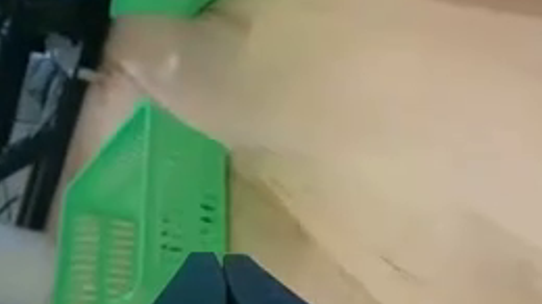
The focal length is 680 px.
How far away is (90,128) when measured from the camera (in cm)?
64.6

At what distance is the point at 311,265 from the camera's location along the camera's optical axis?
0.30 metres

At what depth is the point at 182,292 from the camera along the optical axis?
87 mm

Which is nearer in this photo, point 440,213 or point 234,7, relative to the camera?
point 440,213

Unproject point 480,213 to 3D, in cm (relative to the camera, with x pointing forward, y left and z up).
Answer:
(23.0, -6.6, -2.0)

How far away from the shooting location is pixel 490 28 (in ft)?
0.81

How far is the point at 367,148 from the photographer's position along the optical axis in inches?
11.21

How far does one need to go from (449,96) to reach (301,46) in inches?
4.34

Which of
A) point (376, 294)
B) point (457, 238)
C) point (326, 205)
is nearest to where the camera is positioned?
point (457, 238)

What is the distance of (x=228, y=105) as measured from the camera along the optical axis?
40.0 centimetres

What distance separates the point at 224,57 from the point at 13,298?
0.37 metres

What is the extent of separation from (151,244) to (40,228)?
0.44 meters

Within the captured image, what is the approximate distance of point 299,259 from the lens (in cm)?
30.6

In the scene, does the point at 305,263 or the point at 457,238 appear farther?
the point at 305,263

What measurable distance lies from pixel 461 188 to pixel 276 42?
6.29 inches

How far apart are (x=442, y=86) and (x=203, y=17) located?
245 millimetres

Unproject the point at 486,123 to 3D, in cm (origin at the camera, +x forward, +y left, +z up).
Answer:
(23.7, -6.9, 0.9)

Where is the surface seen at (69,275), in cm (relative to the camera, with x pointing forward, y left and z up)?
(44.4, 13.7, -8.5)

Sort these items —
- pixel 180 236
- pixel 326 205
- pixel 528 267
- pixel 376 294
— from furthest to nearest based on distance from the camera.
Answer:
1. pixel 180 236
2. pixel 326 205
3. pixel 376 294
4. pixel 528 267

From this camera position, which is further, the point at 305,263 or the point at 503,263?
the point at 305,263

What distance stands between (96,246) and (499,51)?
0.31m

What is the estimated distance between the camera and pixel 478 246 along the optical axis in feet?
0.75

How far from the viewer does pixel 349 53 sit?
31.2 cm
